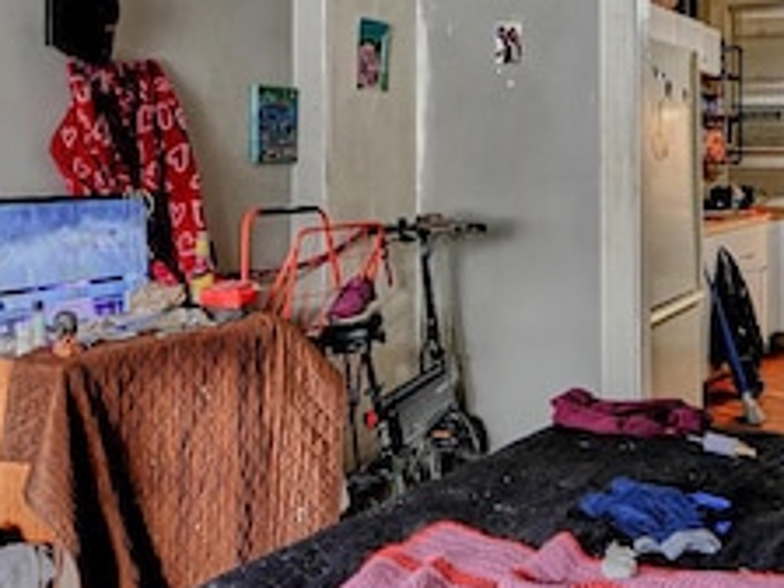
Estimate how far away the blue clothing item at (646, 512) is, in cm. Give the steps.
Endpoints: (580, 502), (726, 526)
Physical span ≈ 28.0 cm
Span in the image = √((726 − 580)² + (526 − 502)²) = 148 px
Focal length ≈ 1040 px
Distance from the camera = focal length × physical span ÷ span in the image = 1040 × 28.0 ÷ 148 = 196.8 cm
